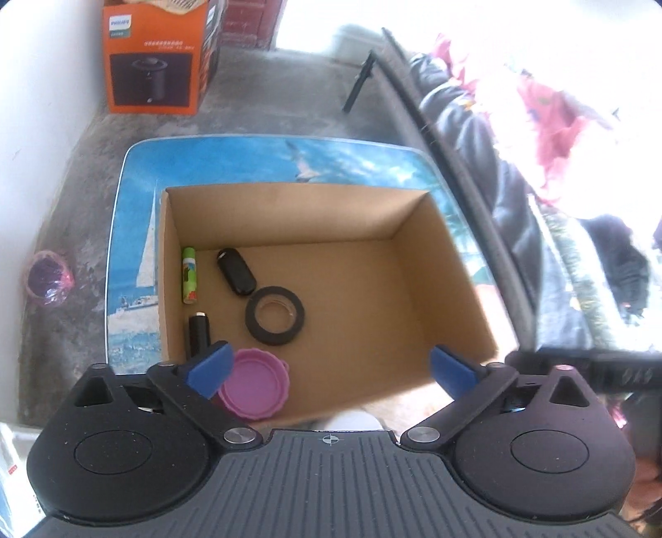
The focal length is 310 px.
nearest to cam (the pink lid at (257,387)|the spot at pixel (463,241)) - the pink lid at (257,387)
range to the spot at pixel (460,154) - 652 mm
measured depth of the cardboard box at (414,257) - 404 mm
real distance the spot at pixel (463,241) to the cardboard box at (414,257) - 170 mm
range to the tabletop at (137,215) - 340 mm
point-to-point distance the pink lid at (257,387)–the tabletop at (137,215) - 263 mm
